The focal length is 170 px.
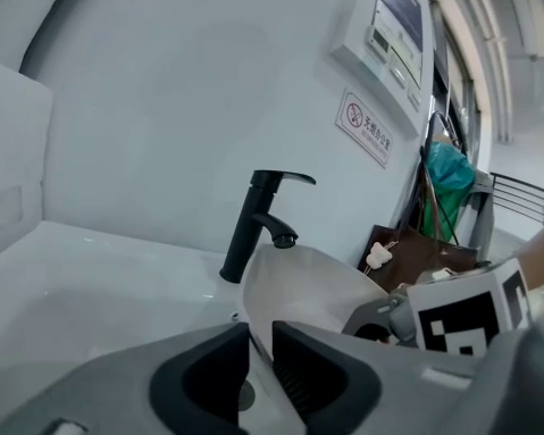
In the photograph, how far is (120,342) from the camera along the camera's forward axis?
0.372 feet

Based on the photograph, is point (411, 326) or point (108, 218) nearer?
point (411, 326)

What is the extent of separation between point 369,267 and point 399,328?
1.522 feet

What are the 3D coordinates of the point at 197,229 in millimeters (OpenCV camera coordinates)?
(-144, 22, 312)

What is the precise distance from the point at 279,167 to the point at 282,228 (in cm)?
20.5

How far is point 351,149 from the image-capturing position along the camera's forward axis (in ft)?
1.414

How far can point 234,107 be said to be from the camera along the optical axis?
11.48 inches

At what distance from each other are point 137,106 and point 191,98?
0.298 feet

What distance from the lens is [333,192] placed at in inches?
17.16

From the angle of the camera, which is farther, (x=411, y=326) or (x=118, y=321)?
(x=118, y=321)

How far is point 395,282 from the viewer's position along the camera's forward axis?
16.33 inches

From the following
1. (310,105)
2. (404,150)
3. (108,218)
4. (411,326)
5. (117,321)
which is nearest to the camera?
(411,326)

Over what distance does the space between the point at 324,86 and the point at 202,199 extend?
37.6 cm

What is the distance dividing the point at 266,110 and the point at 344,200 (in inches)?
11.83

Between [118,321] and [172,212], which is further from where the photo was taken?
[172,212]

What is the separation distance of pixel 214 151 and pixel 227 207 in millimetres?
107

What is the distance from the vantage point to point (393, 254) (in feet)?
1.534

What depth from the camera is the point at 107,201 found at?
0.226 m

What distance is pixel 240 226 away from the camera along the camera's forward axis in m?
0.247

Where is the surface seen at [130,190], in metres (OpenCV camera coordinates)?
(-0.241, -0.054, 0.243)

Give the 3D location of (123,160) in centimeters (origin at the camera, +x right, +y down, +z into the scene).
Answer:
(-24.4, -10.3, 22.8)

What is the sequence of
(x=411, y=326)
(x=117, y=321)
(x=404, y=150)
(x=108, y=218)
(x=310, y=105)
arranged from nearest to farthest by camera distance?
(x=411, y=326) → (x=117, y=321) → (x=108, y=218) → (x=310, y=105) → (x=404, y=150)

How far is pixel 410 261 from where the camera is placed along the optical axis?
41.3 centimetres
